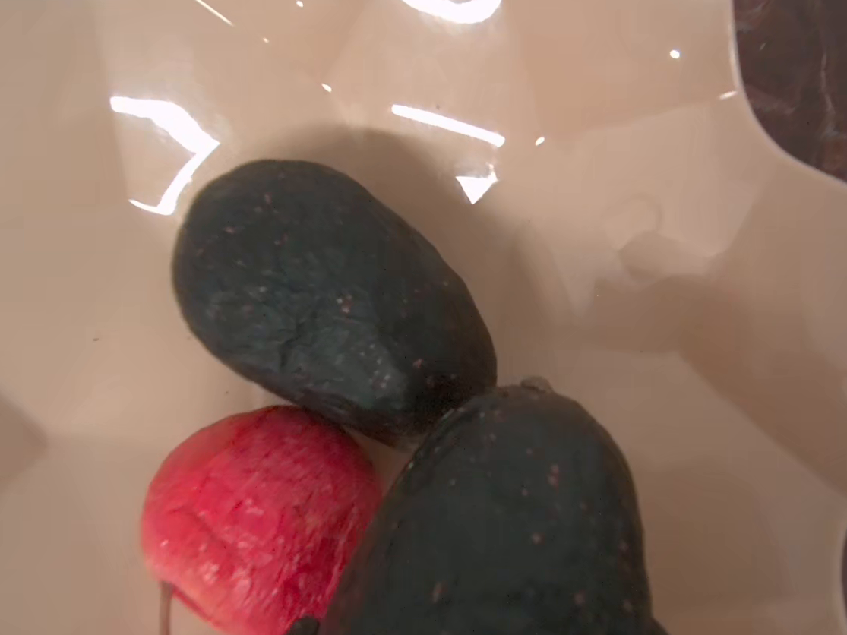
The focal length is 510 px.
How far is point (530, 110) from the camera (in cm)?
14.4
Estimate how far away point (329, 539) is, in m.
0.118
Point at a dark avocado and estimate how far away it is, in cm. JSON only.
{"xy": [320, 298], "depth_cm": 11.5}
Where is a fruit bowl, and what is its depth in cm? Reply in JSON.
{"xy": [497, 64], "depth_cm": 14.1}
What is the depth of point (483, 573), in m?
0.076
